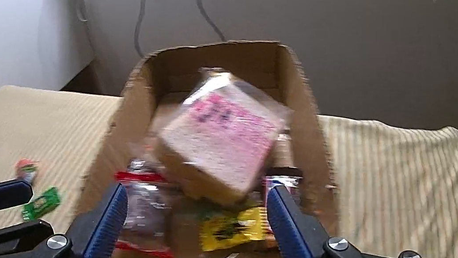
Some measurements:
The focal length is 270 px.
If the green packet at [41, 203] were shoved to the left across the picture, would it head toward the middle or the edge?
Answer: the edge
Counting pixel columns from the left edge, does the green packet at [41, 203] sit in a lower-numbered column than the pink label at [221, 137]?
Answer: yes
